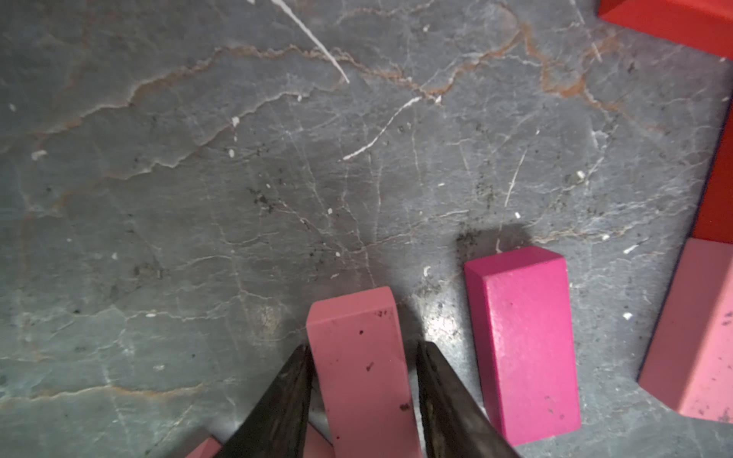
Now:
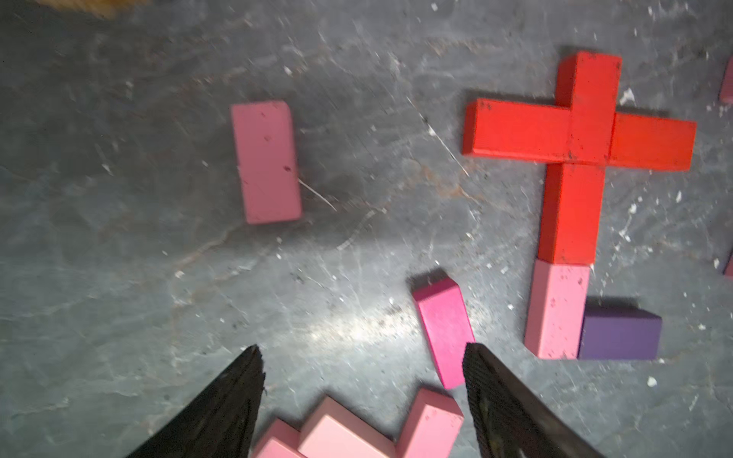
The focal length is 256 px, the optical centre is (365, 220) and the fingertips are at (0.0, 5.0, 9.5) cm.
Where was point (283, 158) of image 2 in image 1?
out of view
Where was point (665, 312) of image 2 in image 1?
out of view
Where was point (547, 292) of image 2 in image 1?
[721, 299]
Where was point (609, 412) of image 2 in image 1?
out of view
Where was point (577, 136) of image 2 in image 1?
out of view
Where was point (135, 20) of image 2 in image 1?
out of view
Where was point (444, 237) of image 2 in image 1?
[537, 170]
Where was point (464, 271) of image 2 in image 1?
[560, 240]
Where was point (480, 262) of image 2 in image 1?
[591, 227]
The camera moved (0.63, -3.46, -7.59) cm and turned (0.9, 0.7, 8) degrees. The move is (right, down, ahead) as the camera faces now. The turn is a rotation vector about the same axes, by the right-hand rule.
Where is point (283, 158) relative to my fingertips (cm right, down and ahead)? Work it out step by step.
Same point in image 1: out of view, so can't triangulate
Depth ≈ 14.0 cm
Right of the camera ≈ -4.5 cm
Down from the camera ≈ -3.2 cm
Offset = (right, down, depth) - fingertips = (-4.5, -3.2, 14.0) - (0.0, 5.0, 9.5) = (-4.5, -8.2, 4.5) cm
Between the fingers? no
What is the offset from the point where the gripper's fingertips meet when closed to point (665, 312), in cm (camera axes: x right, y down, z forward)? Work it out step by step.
Same point in image 1: out of view, so can't triangulate
Depth ≈ 19.3 cm
Right of the camera ≈ 22.7 cm
Down from the camera ≈ 6.6 cm
Offset = (right, down, depth) - fingertips = (22.7, 6.6, 19.3) - (0.0, 5.0, 9.5) = (22.7, 1.6, 9.8) cm
Between the fingers? no
